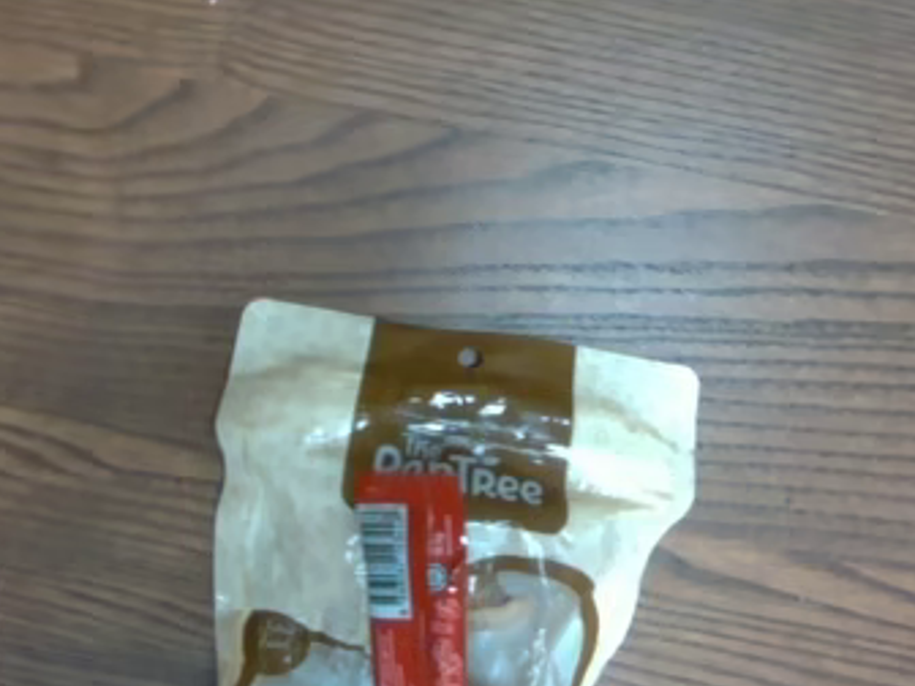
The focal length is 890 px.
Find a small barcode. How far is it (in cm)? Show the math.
Location: (382, 518)
Opposite edges: (382, 503), (388, 617)
Span in pixels = sqrt((388 - 382)^2 + (617 - 503)^2) = 114 px
Physical span ≈ 3.3 cm
Depth = focal length * physical span / span in pixels = 890 * 3.3 / 114 = 25.8 cm
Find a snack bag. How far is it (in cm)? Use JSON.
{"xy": [554, 420], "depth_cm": 28.5}
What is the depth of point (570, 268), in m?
0.304
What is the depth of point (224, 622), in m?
0.286
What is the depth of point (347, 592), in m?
0.272
